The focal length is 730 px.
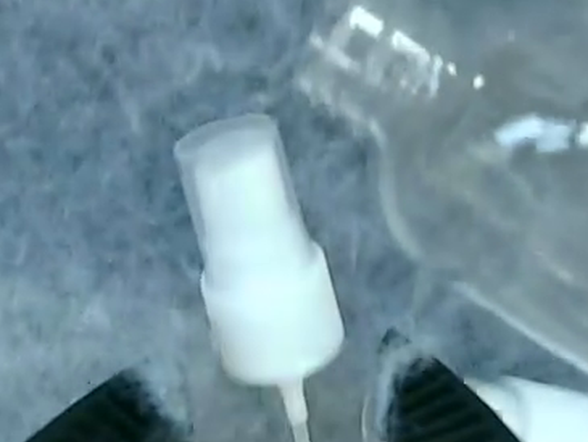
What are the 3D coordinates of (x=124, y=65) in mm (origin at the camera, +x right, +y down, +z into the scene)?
(-29, -27, 125)

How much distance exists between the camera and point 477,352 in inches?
6.00

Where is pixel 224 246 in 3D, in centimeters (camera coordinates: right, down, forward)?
(-1.1, 0.4, 12.0)

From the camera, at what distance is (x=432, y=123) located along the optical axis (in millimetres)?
131

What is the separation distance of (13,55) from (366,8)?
6.0 centimetres

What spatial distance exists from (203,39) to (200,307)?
0.175ft

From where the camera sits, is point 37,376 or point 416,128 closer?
point 416,128

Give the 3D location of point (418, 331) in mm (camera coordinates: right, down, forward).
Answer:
(25, 22, 150)

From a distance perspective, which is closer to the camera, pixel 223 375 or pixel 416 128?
pixel 416 128

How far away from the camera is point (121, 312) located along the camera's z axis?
14.6 cm

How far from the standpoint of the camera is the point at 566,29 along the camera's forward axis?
0.125 metres

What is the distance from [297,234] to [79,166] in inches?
1.69

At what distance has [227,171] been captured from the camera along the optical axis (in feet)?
0.382

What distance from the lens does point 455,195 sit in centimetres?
13.7

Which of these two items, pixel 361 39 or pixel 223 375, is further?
pixel 223 375

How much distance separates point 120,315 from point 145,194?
28 millimetres

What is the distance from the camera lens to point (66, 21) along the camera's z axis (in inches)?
4.78

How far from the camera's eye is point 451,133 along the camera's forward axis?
132 mm

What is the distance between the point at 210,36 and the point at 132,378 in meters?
0.058

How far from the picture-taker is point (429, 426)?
4.12 inches

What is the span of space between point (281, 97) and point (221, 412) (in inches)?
2.82
